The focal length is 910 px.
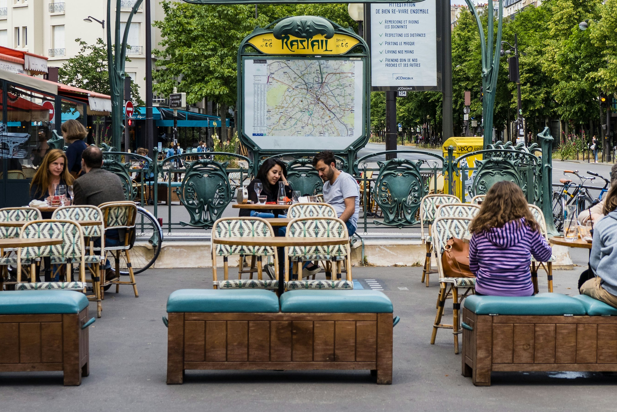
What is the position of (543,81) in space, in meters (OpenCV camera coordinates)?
(15.36, -8.15, 59.67)

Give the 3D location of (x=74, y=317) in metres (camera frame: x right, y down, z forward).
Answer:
(-1.44, 0.68, 5.56)

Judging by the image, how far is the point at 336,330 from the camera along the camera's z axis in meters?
5.67

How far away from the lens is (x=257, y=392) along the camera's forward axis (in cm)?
558

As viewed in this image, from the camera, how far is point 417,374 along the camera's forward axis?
239 inches

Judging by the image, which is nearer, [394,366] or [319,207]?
[394,366]

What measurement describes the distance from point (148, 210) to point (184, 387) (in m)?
7.72

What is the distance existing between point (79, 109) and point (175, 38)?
13954 millimetres

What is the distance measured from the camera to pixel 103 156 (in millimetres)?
11868

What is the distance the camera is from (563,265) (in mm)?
11549

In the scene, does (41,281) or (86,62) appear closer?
(41,281)

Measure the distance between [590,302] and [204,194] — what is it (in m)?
6.84

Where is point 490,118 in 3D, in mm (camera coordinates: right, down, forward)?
(2594, -1242, 12997)

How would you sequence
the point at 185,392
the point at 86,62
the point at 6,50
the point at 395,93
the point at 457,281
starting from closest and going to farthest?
1. the point at 185,392
2. the point at 457,281
3. the point at 395,93
4. the point at 6,50
5. the point at 86,62

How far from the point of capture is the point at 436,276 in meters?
10.9

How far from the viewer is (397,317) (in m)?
5.85

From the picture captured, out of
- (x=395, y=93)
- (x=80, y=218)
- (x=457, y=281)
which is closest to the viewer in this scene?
(x=457, y=281)

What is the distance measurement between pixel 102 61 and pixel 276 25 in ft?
116

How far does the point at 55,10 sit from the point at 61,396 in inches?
2133

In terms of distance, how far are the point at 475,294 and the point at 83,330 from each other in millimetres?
2780

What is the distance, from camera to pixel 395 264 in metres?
11.6

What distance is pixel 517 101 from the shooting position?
5166 cm

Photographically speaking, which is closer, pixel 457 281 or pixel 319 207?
pixel 457 281
